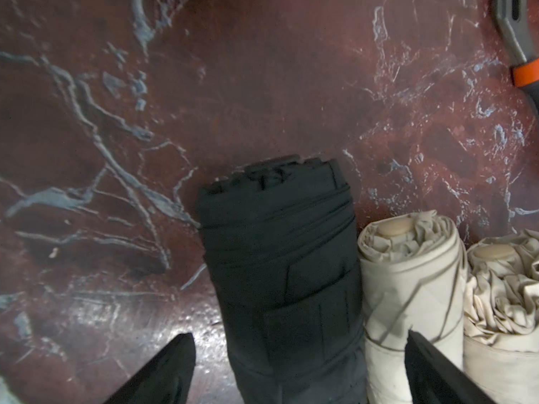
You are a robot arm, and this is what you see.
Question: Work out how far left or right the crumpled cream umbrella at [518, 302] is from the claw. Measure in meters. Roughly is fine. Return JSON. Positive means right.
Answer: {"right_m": 0.12}

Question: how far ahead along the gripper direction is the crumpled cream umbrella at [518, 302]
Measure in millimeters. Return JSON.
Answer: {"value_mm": 32}

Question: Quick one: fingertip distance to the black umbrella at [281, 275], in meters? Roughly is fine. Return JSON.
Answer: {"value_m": 0.03}

